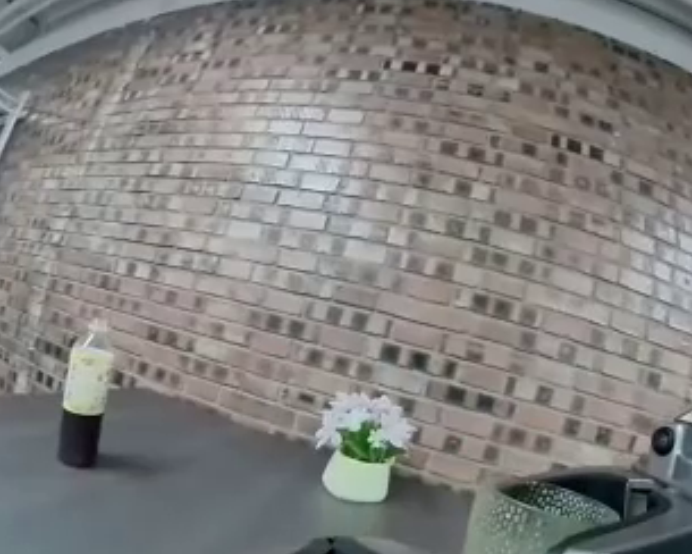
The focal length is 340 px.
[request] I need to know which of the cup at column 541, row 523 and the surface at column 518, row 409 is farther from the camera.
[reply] the surface at column 518, row 409
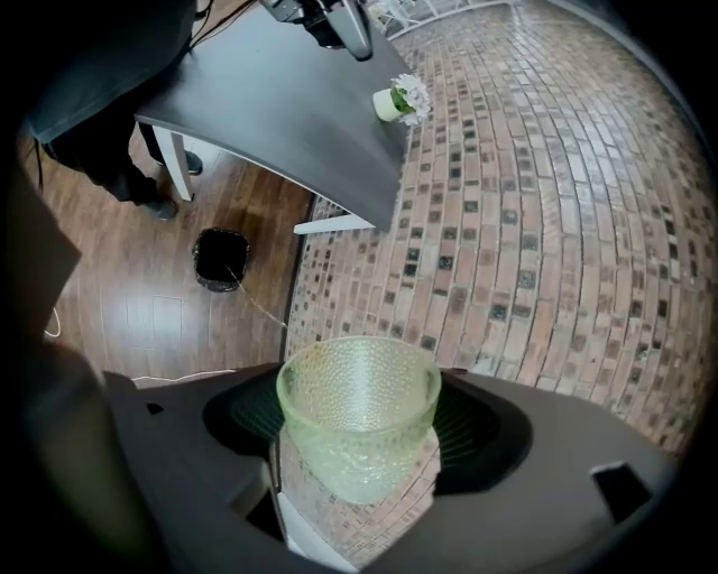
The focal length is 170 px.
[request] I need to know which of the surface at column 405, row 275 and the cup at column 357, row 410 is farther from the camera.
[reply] the surface at column 405, row 275
